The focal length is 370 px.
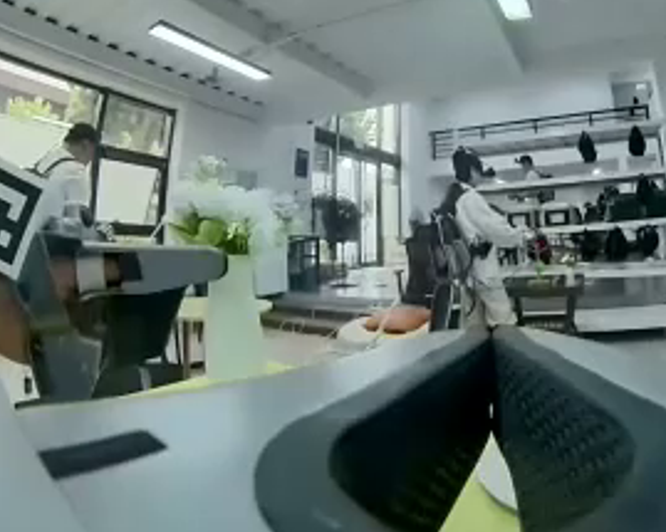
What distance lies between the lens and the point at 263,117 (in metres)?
5.31

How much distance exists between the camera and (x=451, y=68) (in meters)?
3.55

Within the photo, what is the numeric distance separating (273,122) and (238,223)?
16.880ft

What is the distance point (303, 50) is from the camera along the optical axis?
341.9cm

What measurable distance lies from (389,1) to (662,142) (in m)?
2.83

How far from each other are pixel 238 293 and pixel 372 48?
3.49 metres

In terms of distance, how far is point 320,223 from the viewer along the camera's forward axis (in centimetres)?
576.1

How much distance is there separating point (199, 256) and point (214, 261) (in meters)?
0.01

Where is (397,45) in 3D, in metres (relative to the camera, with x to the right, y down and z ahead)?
(0.502, -2.101, 3.203)

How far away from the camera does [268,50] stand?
339.7 cm

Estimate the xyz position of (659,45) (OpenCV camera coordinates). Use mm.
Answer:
(3009, -1983, 2164)

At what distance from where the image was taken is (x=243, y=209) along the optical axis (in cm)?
54.8

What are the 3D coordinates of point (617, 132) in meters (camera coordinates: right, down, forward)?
(2.369, -1.037, 2.391)

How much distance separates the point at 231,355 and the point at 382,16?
306.6cm

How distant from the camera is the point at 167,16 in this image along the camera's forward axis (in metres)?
2.93

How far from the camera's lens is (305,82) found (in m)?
4.27

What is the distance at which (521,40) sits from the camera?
2797mm
